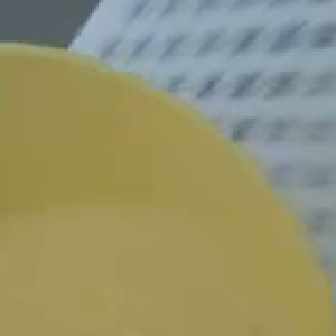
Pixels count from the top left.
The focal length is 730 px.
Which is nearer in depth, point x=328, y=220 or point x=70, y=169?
point x=70, y=169
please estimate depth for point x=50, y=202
0.14 metres
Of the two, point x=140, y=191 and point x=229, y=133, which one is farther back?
point x=229, y=133
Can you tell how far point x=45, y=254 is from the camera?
0.14 metres
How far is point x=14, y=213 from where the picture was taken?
0.14 metres
